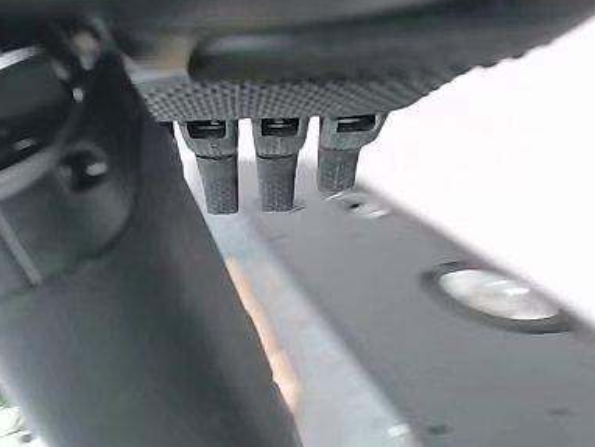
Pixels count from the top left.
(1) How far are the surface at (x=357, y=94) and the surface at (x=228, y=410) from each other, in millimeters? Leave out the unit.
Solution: 55
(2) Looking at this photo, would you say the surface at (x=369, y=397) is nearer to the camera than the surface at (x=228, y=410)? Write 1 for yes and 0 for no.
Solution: 0
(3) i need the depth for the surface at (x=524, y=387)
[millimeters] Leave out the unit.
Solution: 557
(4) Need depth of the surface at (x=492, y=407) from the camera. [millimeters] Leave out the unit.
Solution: 518
